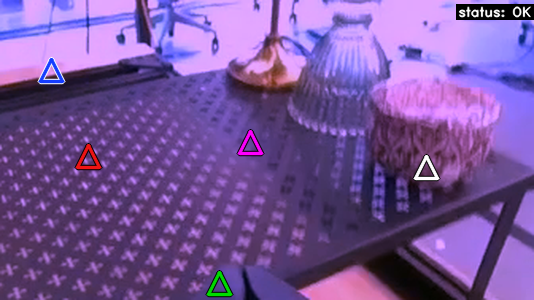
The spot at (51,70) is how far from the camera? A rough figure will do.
744 mm from the camera.
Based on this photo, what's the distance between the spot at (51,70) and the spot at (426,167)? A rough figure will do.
roughly 635 mm
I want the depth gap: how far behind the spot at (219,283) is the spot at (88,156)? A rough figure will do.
The gap is 195 mm.
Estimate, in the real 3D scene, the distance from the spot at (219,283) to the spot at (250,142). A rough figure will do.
About 219 mm, straight-line.
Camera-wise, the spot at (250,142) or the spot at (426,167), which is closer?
I'd say the spot at (426,167).
